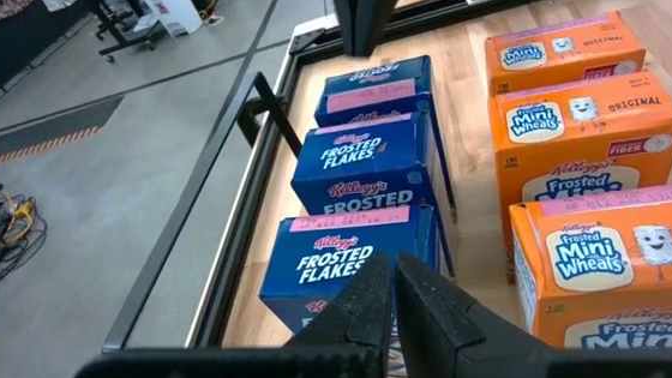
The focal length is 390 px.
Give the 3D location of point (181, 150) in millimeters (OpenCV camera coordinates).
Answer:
(-952, -236, 2463)

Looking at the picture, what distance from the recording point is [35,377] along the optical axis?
1.624m

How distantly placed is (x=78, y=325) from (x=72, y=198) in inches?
43.14

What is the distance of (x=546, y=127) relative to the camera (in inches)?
6.49

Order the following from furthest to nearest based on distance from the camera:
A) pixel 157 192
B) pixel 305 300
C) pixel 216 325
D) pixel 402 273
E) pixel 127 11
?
pixel 127 11 > pixel 157 192 > pixel 216 325 > pixel 305 300 > pixel 402 273

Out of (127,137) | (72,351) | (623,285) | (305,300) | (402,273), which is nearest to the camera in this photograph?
(402,273)

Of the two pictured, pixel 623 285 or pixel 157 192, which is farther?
pixel 157 192

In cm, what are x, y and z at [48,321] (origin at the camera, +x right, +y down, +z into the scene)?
(-132.0, 60.9, 182.6)

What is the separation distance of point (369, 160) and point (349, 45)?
0.067 meters

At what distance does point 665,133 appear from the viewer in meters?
0.150

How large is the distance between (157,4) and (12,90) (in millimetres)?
2461

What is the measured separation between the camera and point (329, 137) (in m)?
0.213

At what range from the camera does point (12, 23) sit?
469.1cm

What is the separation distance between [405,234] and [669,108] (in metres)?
0.117

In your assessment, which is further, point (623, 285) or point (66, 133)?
point (66, 133)

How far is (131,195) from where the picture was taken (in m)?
2.318

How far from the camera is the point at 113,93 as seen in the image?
139.41 inches

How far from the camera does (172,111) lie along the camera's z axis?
2.885 m

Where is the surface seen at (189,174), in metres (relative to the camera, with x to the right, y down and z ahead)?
(-0.828, -0.080, 2.243)

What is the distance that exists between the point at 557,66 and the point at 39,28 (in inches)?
248.34

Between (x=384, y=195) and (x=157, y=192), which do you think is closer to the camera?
(x=384, y=195)

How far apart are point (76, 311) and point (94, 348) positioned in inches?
11.41

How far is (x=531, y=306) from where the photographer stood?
0.140 metres
